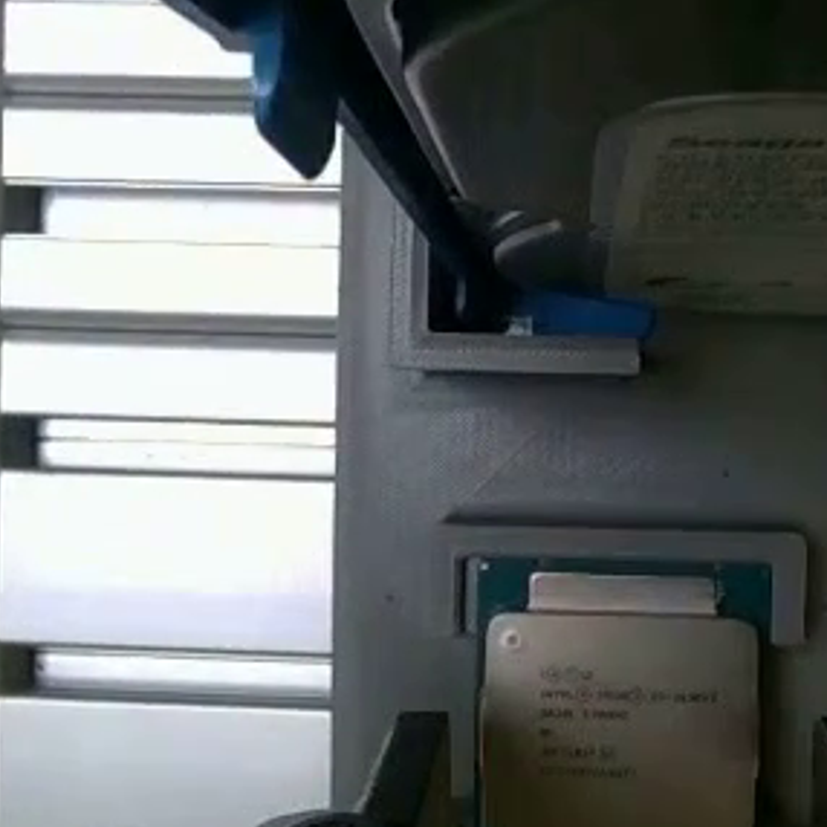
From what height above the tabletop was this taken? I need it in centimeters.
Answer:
approx. 18.6 centimetres
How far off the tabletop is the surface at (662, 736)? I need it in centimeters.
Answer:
approx. 1.7 centimetres
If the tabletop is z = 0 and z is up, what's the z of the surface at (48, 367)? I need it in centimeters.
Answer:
approx. 0.0 centimetres
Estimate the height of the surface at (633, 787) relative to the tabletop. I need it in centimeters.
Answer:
approx. 1.8 centimetres
